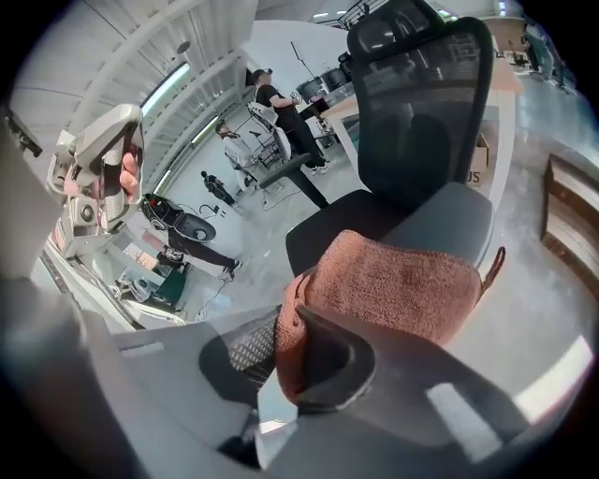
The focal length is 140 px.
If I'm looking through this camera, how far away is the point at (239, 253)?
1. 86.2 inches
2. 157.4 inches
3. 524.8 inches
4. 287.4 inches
1.
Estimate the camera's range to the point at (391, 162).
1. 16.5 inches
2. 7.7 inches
1.
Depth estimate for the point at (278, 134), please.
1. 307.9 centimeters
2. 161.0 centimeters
2.
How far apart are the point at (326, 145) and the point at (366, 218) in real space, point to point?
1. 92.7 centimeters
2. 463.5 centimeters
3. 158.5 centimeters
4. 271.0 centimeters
4.
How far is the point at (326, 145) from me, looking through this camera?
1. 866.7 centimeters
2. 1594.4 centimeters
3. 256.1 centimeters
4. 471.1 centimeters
3.
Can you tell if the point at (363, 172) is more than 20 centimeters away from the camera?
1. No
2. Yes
2.
